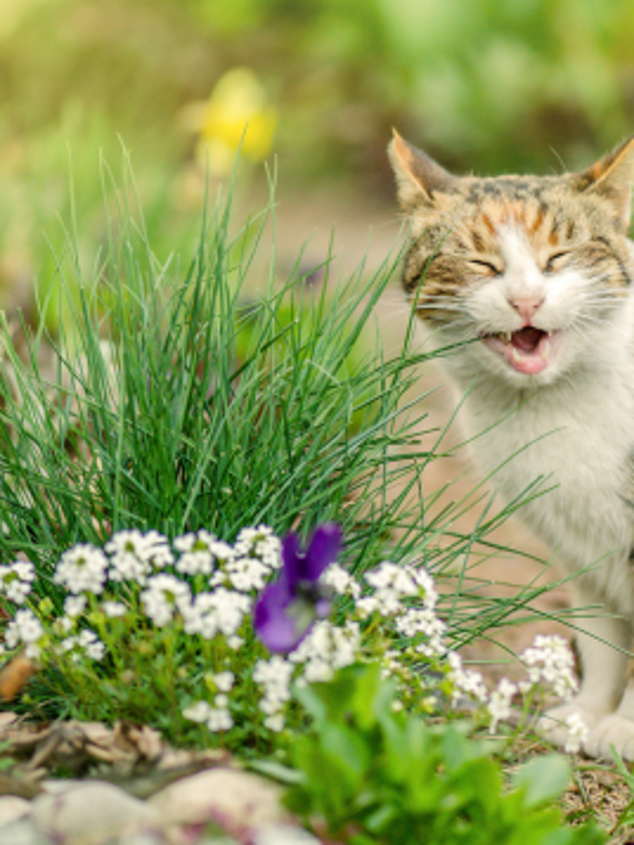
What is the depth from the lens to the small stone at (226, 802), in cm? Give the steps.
Opposite edges: (147, 801), (284, 806)
Physical size across the line of sight ≈ 20.3 cm
Apparent size = sqrt((284 - 147)^2 + (806 - 801)^2) = 137 px
Focal length ≈ 1200 px
Depth = focal length * physical size / apparent size = 1200 * 20.3 / 137 = 177.8 cm
